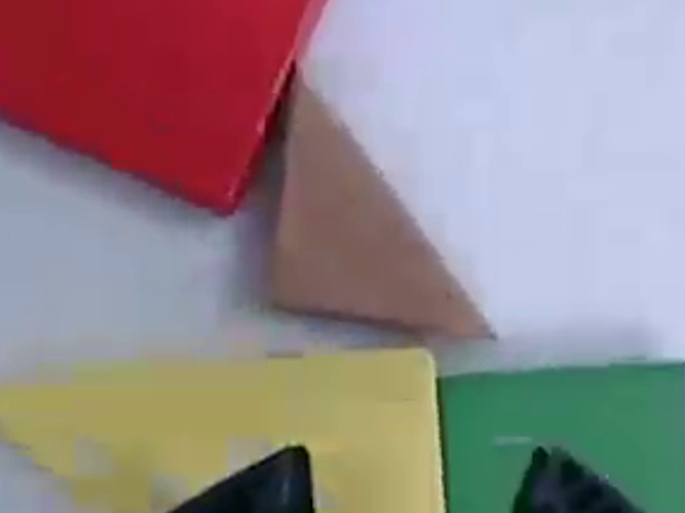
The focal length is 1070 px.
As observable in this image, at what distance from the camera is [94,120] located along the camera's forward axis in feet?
0.500

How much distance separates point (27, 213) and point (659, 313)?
0.095 meters

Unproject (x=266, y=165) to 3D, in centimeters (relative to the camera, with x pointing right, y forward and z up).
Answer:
(-1.1, 16.1, 1.3)

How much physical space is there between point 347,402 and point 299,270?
0.020 metres

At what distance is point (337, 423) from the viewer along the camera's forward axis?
0.152m

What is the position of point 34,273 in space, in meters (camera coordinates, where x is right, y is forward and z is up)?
(-0.045, 0.160, -0.003)

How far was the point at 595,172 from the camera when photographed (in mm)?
160

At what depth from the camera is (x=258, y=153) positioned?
0.158 metres

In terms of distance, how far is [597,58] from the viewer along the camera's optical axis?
6.34 inches

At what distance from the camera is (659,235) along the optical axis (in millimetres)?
159

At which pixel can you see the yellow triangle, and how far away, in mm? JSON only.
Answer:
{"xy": [363, 433], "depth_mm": 152}

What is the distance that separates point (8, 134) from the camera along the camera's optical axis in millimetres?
161

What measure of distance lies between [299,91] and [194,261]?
0.096 feet

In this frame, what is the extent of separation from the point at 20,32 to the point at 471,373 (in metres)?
0.080

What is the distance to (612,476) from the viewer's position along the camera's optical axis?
0.489 ft
